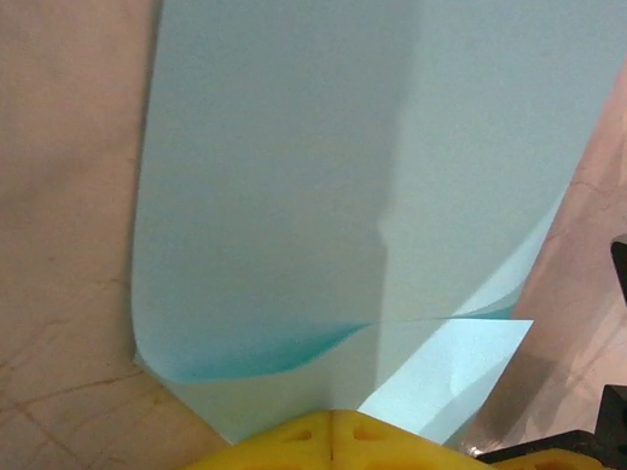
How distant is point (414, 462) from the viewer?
0.225 feet

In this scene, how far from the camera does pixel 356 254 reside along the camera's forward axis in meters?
0.082

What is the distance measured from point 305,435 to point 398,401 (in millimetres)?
35

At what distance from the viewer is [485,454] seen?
5.52 inches

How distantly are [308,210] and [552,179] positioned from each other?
0.086 meters

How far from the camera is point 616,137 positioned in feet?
0.480

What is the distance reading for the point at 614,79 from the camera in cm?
13.2

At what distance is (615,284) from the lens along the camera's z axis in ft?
0.639

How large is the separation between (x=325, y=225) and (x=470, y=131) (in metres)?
0.039

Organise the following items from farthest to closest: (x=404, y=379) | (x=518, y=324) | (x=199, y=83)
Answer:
(x=518, y=324), (x=404, y=379), (x=199, y=83)

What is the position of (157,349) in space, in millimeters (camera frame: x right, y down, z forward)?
(-21, 15, 63)

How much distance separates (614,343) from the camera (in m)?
0.224

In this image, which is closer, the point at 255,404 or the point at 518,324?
the point at 255,404

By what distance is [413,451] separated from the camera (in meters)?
0.070

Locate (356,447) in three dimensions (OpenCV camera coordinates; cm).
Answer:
(0.7, 3.3, 7.2)

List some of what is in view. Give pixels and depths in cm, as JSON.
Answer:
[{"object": "paper", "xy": [346, 146], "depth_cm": 7.3}]

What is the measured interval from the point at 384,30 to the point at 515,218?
0.223ft

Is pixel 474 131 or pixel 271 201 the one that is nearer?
pixel 271 201
